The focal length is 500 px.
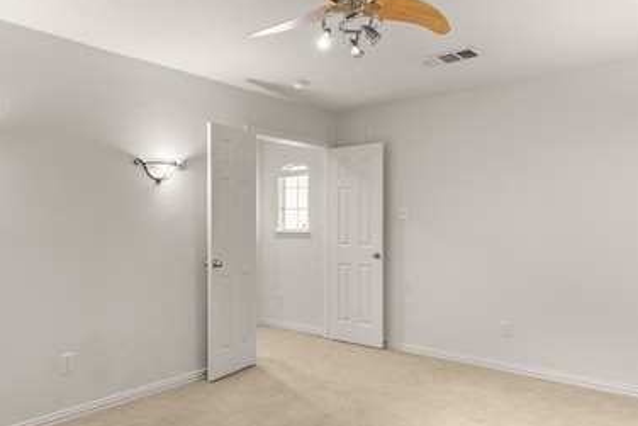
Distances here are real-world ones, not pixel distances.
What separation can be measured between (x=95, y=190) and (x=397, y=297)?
3.15m

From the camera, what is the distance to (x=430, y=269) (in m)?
4.98

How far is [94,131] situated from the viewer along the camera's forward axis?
11.0 ft

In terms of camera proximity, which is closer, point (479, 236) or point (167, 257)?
point (167, 257)

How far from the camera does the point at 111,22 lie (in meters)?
2.98

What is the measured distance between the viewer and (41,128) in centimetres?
306

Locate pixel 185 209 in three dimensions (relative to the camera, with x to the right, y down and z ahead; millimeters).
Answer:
(-1101, -23, 3974)

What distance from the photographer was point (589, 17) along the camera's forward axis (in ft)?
10.4

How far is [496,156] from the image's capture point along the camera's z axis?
4.68 metres

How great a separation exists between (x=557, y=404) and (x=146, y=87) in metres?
3.82

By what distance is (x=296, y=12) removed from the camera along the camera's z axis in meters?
2.97

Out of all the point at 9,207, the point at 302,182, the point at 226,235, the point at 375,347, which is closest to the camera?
the point at 9,207

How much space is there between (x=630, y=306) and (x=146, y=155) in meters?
3.86

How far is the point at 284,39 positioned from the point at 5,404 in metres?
2.91

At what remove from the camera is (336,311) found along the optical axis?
5445mm

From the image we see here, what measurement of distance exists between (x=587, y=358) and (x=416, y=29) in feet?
9.59

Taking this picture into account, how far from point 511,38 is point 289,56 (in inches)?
59.5

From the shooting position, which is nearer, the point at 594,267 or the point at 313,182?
the point at 594,267

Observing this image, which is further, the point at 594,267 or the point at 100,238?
the point at 594,267

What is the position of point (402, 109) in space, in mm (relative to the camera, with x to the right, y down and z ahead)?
(824, -1042, 5208)

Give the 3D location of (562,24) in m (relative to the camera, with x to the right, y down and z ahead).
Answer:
(1.48, -1.15, 3.28)

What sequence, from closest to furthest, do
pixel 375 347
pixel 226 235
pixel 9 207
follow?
pixel 9 207, pixel 226 235, pixel 375 347

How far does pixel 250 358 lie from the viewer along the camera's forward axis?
4410mm
